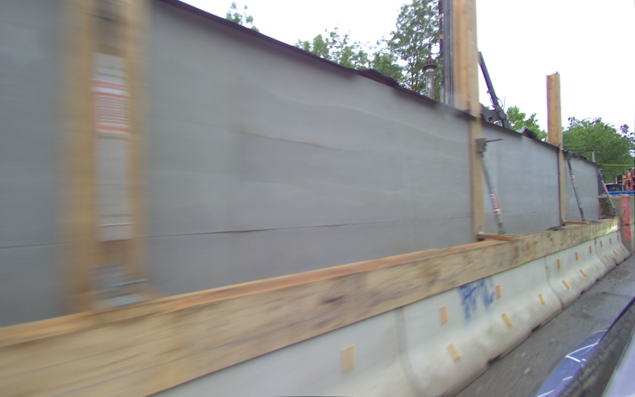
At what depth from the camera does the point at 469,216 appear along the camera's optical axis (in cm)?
405

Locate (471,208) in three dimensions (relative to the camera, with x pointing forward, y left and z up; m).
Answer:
(4.15, -2.00, -0.17)

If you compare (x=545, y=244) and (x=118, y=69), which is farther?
(x=545, y=244)

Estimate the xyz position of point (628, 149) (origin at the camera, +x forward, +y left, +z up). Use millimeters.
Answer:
(51324, -49297, 6840)

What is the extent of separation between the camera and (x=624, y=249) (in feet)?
27.7

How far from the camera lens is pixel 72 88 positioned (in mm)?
1534

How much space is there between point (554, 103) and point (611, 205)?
472cm

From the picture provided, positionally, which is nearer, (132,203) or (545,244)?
(132,203)

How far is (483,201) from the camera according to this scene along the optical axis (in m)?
4.30

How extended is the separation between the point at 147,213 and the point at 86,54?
2.60 feet

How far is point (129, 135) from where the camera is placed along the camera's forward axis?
172cm

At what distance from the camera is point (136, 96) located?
5.73ft

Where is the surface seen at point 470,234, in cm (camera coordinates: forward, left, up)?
(408, -195, -48)

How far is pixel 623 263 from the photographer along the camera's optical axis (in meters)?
7.69

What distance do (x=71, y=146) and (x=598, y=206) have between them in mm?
11704

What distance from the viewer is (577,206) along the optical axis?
25.0 ft

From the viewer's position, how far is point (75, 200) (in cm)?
150

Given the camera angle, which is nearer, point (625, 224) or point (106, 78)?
point (106, 78)

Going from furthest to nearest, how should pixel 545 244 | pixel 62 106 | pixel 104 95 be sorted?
pixel 545 244, pixel 104 95, pixel 62 106

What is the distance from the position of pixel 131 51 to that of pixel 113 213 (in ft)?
2.66

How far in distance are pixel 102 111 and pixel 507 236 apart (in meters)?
5.14

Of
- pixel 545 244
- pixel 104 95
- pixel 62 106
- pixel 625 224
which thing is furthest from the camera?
pixel 625 224

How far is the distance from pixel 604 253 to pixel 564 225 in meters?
2.23
